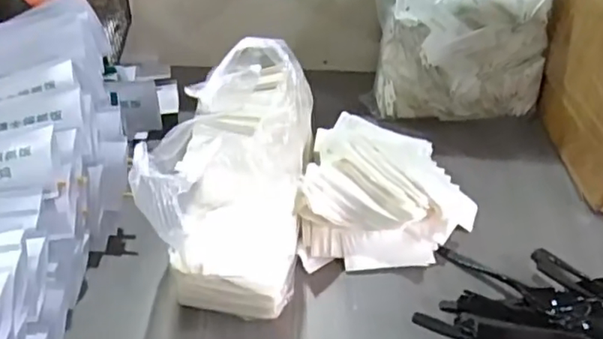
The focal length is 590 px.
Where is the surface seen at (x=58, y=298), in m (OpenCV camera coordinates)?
(-0.210, 0.112, 0.513)

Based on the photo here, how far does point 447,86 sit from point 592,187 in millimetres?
226

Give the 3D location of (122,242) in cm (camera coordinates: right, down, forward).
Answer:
(-19.1, 7.8, 63.3)

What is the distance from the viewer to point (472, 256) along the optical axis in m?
0.644

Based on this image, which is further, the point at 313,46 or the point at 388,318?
the point at 313,46

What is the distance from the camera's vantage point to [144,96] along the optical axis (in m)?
0.706

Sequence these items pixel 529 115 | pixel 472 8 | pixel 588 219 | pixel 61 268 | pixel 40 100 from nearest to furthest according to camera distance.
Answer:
pixel 61 268
pixel 40 100
pixel 588 219
pixel 472 8
pixel 529 115

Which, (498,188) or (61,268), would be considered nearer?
(61,268)

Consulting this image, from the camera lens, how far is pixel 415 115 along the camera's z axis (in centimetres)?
82.5

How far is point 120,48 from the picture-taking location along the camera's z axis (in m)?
0.811

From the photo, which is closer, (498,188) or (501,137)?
(498,188)

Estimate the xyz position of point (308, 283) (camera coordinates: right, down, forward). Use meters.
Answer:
(0.007, 0.115, 0.602)

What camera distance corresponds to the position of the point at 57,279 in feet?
1.735

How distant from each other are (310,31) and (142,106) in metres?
0.292

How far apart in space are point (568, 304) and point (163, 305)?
14.94 inches

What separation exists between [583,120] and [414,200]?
248mm

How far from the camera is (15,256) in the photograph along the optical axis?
1.559 feet

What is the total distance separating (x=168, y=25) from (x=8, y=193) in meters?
0.400

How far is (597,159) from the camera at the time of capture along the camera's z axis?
688mm

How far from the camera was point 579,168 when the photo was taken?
73.2 cm

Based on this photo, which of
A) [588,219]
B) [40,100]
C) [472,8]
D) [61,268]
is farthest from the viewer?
[472,8]

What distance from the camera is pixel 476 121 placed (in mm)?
854

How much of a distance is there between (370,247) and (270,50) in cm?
23.1
